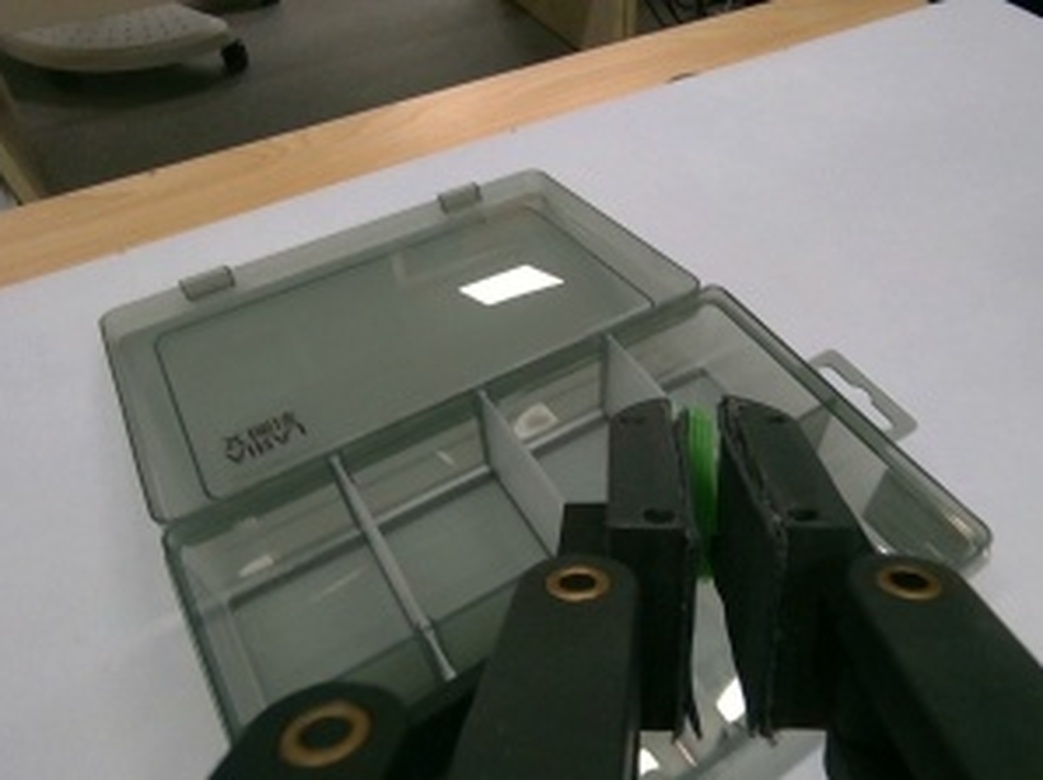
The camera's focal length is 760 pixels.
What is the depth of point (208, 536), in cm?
21.9
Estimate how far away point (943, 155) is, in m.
0.419
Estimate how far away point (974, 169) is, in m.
0.410
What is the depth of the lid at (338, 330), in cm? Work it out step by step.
True size ≈ 20.4 cm
Edge pixels: (128, 422), (603, 216)
Size in pixels = √((603 - 128)² + (422 - 216)²) = 518 px
Depth = focal length · true size / size in pixels = 760 · 20.4 / 518 = 29.9 cm
